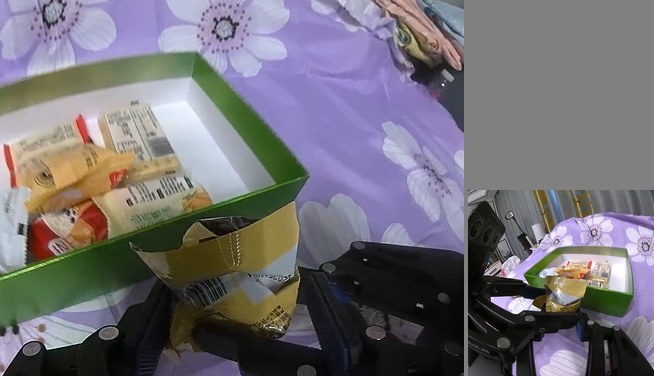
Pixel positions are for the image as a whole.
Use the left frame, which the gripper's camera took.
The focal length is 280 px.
In this image, the depth of the glossy green cardboard box at pixel 100,272 is roughly 144mm.
In this image, the depth of the spot at 121,263 is roughly 149mm.
In this image, the depth of the spot at 348,56 is roughly 489mm.
In this image, the depth of the spot at 39,41 is roughly 322mm.
In this image, the depth of the spot at 323,170 is roughly 308mm.
In this image, the depth of the spot at 390,143 is roughly 390mm.
In camera coordinates, the spot at 264,300 has a depth of 93mm.
Taking depth into account, the glossy green cardboard box at pixel 100,272 and the spot at 264,300 are 102mm apart.
